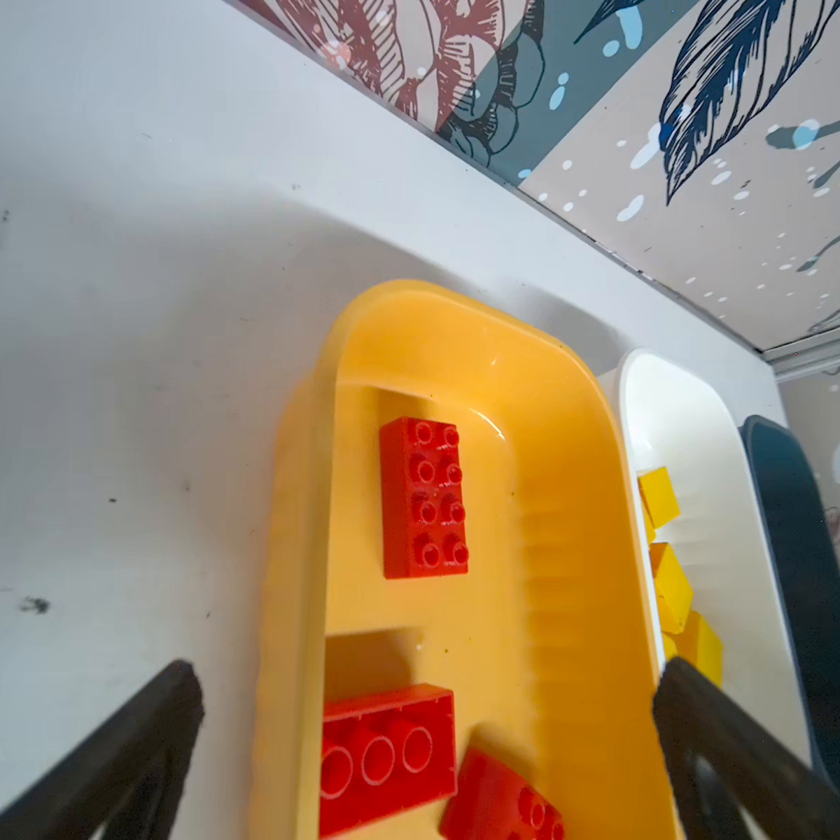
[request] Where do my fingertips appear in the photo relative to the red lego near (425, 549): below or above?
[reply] Below.
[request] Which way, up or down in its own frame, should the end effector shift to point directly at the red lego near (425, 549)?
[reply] Down.
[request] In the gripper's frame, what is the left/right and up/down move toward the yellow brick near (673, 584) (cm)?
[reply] Right: 15.0 cm, down: 12.9 cm.
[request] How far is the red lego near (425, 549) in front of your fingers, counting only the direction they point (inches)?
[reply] 3.3 in.
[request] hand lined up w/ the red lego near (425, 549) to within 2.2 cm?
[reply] Nope.
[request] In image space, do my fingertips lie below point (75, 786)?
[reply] Nope.
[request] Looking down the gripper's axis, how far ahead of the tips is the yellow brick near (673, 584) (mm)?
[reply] 148 mm.
